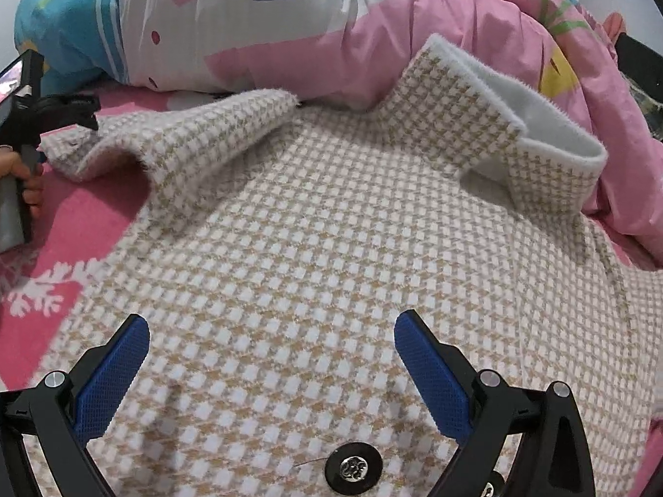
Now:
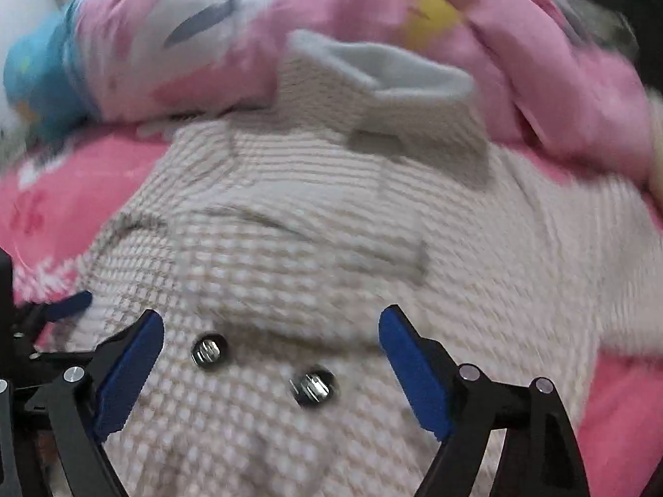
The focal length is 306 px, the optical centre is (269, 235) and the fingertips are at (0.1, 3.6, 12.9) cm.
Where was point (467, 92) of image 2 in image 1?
[602, 163]
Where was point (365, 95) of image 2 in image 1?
[507, 134]
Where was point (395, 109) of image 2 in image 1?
[527, 159]
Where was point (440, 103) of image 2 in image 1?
[576, 167]
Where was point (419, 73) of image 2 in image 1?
[560, 129]
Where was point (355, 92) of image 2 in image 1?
[496, 128]
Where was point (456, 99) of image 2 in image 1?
[591, 166]
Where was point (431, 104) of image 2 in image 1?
[567, 165]
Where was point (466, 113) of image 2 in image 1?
[590, 183]
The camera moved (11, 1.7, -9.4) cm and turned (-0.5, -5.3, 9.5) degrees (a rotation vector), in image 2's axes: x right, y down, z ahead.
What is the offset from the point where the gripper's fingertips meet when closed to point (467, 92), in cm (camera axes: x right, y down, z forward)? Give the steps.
In image 1: (602, 163)
Lens distortion: too large to triangulate
Depth ≈ 21.0 cm
Right of the camera ≈ 17.9 cm
Down from the camera ≈ -12.9 cm
From the fingertips = (right, down, depth) - fingertips = (17.9, -12.9, 21.0) - (0.1, 3.6, 12.9) = (17.8, -16.5, 8.1) cm
Is that point where the fingertips would close? no
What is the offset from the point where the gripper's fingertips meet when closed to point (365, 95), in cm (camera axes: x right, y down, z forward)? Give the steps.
In image 1: (507, 134)
Lens distortion: too large to triangulate
Depth ≈ 27.3 cm
Right of the camera ≈ 9.7 cm
Down from the camera ≈ -14.1 cm
From the fingertips = (right, down, depth) - fingertips = (9.7, -14.1, 27.3) - (0.1, 3.6, 12.9) = (9.6, -17.7, 14.4) cm
Is that point where the fingertips would close? no
